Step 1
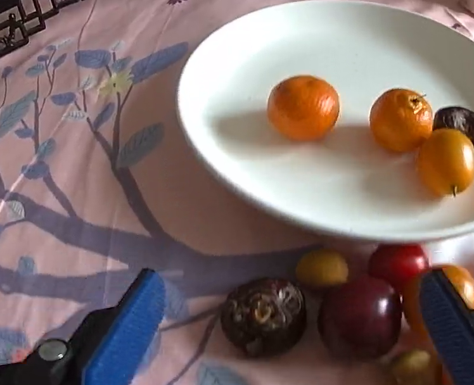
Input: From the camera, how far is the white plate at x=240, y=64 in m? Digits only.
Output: 0.296
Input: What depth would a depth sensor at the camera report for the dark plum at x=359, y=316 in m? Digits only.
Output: 0.155
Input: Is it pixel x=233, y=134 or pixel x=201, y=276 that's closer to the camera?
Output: pixel x=201, y=276
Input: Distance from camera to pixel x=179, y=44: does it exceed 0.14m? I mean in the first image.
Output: Yes.
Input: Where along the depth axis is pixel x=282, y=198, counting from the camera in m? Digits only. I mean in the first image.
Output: 0.218
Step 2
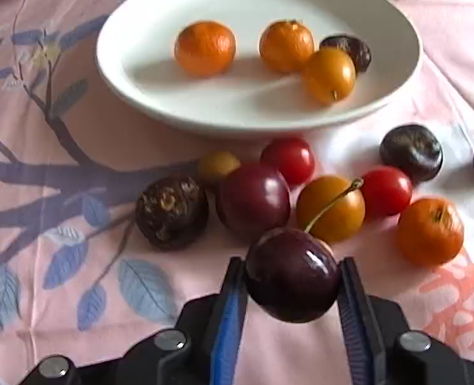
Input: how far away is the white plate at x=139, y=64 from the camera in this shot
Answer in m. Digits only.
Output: 0.293
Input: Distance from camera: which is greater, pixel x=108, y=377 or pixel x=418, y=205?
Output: pixel x=418, y=205
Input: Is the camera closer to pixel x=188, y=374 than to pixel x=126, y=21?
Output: Yes.
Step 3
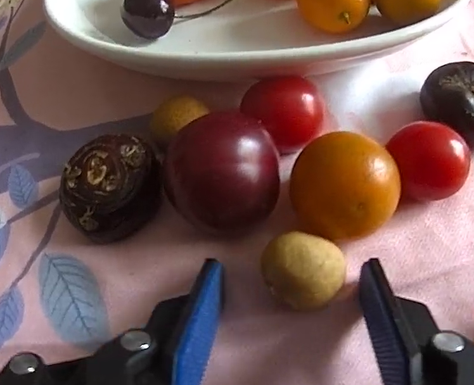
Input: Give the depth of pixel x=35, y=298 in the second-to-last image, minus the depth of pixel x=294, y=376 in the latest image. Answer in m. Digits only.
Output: 0.084
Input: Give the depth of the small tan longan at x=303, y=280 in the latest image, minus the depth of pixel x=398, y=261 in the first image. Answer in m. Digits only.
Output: -0.066
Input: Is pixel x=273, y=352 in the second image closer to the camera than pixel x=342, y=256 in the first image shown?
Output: Yes.
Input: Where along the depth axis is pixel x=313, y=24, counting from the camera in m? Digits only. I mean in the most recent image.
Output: 0.170
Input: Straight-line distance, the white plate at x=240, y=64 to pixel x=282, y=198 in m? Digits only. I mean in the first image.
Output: 0.131
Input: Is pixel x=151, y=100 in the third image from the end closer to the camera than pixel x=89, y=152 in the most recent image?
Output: No.
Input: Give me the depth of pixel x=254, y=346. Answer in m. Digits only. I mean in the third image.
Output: 0.118
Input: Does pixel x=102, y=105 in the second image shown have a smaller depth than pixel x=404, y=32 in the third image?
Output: No.
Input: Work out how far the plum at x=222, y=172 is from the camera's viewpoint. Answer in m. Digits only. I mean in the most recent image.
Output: 0.118
